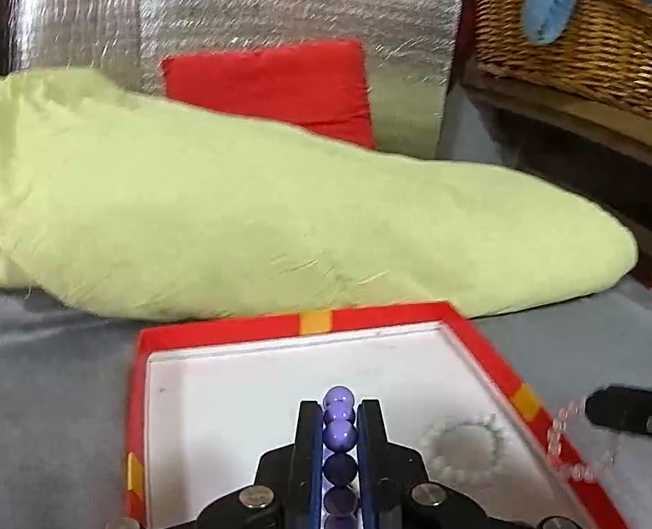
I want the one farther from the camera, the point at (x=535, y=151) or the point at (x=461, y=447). I think the point at (x=535, y=151).
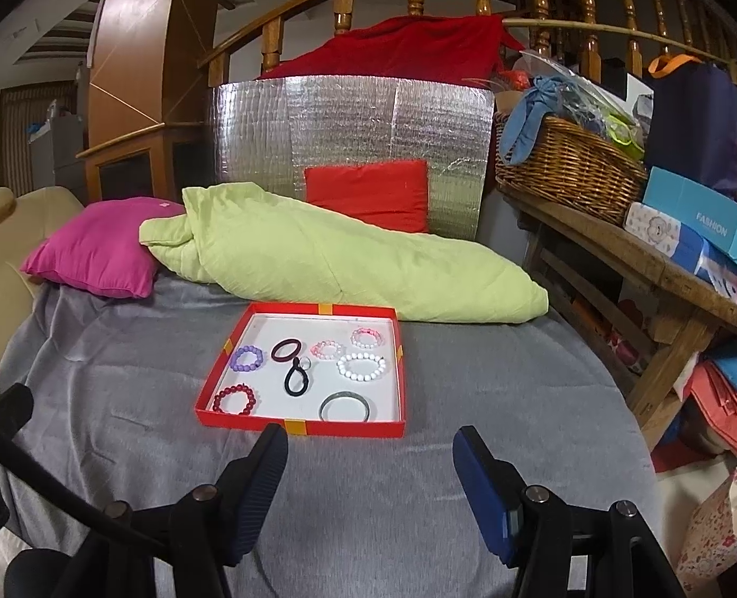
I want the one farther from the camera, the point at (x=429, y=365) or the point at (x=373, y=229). I think the point at (x=373, y=229).
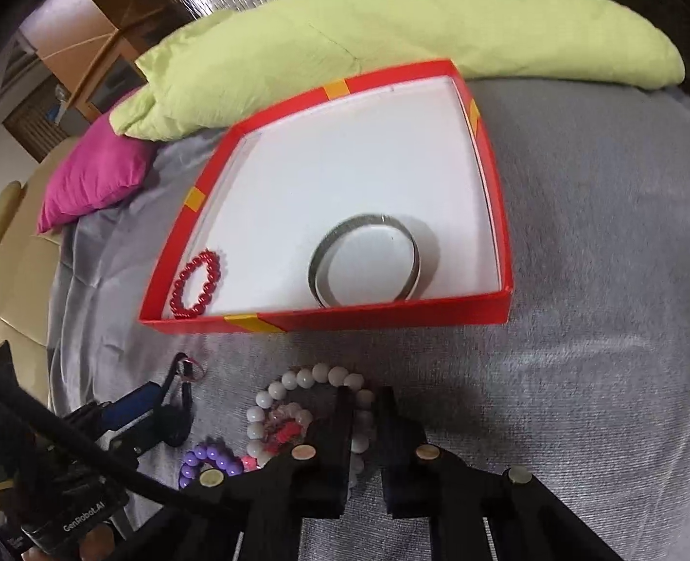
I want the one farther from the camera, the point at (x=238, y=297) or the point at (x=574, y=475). I think the point at (x=238, y=297).
